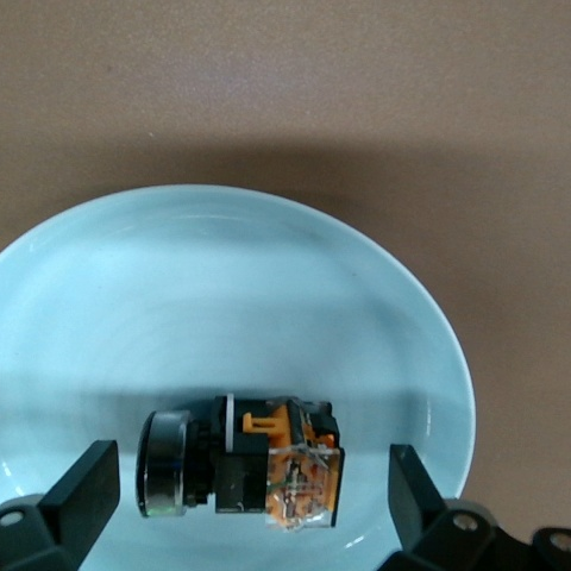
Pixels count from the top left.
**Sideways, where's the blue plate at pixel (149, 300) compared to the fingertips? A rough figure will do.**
4 cm left

